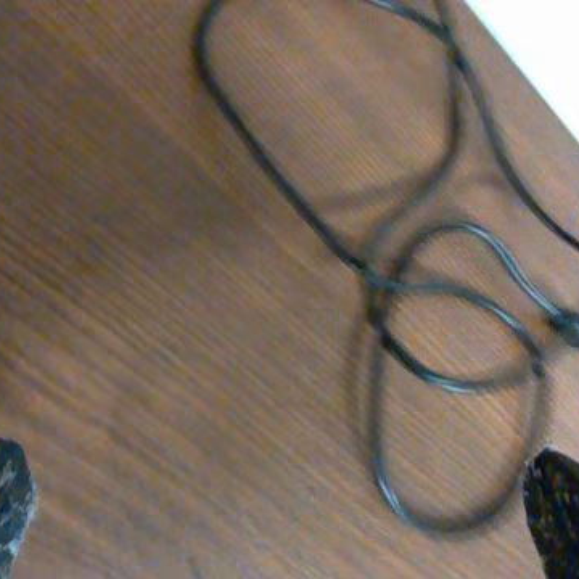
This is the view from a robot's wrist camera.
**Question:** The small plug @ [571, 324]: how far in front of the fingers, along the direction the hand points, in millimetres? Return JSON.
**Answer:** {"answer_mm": 107}

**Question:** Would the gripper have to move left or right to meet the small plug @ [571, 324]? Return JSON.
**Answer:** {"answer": "right"}

